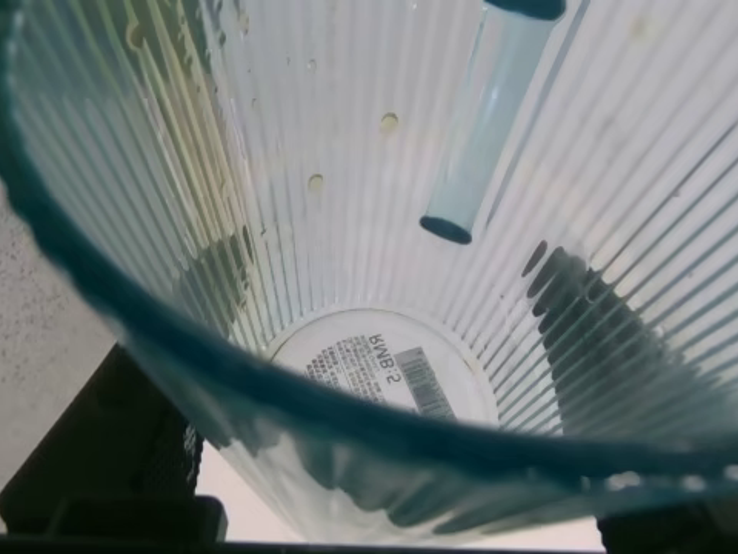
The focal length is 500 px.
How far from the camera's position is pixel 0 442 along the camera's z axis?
31.7 cm

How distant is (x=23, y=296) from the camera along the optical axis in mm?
271

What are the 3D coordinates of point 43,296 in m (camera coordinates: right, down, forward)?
(-0.196, 0.012, 0.289)

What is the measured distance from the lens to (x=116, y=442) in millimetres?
72

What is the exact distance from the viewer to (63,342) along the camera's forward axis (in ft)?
1.101

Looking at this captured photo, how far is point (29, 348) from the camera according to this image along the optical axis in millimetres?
301

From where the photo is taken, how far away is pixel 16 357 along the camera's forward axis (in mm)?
291

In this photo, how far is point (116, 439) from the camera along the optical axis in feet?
0.236

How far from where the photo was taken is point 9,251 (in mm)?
244

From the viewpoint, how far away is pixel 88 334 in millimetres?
366
